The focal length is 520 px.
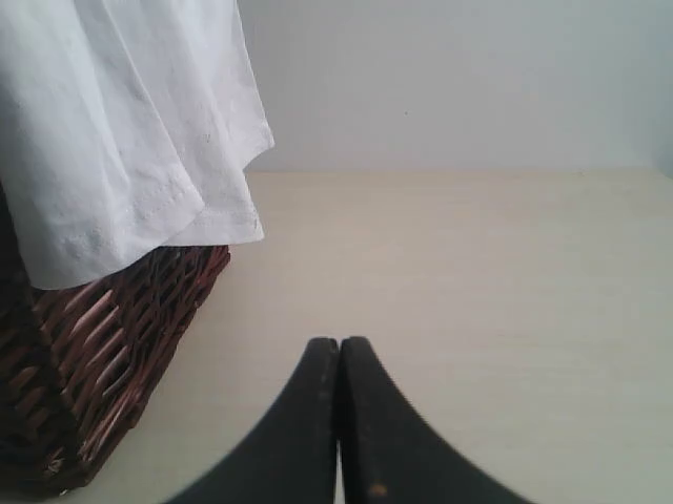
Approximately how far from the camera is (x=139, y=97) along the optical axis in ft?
0.718

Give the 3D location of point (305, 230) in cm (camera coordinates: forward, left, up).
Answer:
(54.8, 3.1, 0.1)

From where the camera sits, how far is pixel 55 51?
0.601ft

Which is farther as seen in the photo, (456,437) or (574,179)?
(574,179)

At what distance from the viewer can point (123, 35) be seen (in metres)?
0.230

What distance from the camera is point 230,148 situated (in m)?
0.288

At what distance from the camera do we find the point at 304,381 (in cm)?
9.4

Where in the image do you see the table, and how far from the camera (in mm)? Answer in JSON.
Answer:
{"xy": [473, 285], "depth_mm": 470}

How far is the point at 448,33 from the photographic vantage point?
613 millimetres

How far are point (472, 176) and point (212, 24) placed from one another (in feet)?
1.366

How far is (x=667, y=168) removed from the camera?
702 mm

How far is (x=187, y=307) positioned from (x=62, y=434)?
14.7 cm

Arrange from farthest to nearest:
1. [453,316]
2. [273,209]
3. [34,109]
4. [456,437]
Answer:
1. [273,209]
2. [453,316]
3. [456,437]
4. [34,109]

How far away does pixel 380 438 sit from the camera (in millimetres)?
76

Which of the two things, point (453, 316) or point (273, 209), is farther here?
point (273, 209)

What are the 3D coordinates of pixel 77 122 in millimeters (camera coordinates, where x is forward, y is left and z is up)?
(191, 94, 40)

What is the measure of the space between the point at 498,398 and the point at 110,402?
24.7cm

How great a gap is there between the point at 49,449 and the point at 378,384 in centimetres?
25.1
